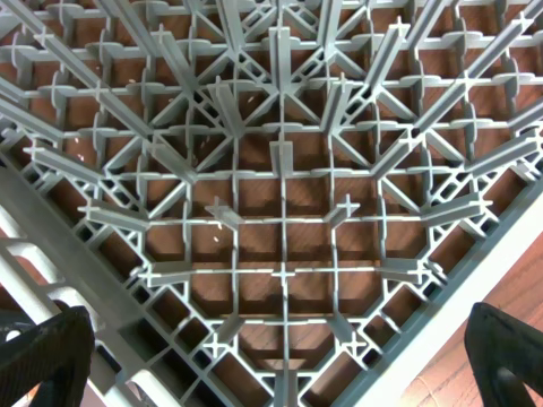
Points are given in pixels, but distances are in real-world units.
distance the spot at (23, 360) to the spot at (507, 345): 9.8 centimetres.
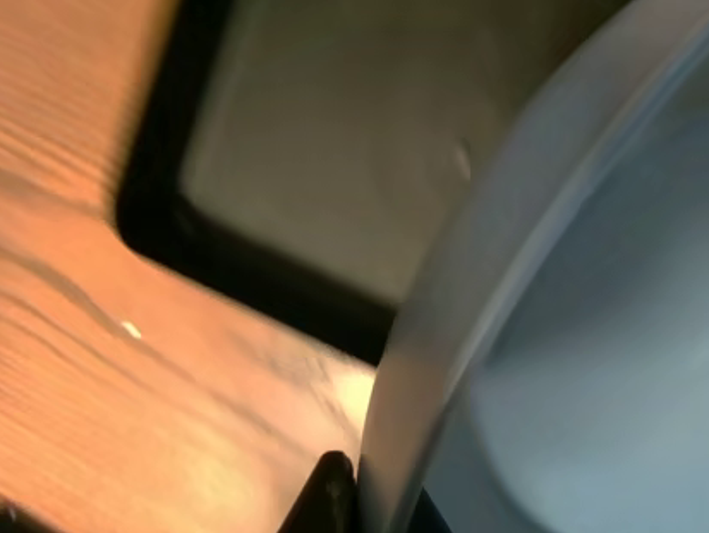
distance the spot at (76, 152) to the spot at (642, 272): 28.3 centimetres.
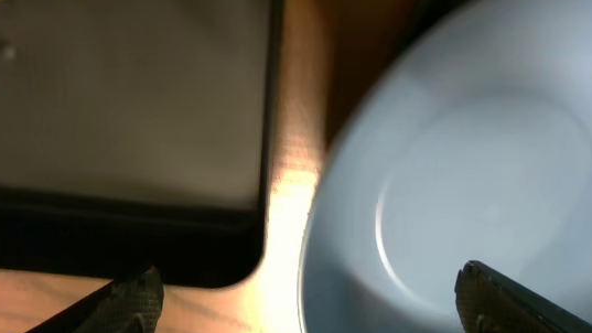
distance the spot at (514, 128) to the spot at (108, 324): 17.5 centimetres.
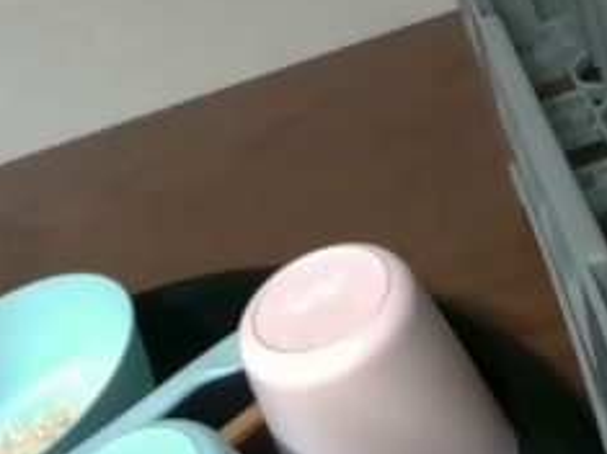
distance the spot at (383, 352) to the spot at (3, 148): 52.1 centimetres.
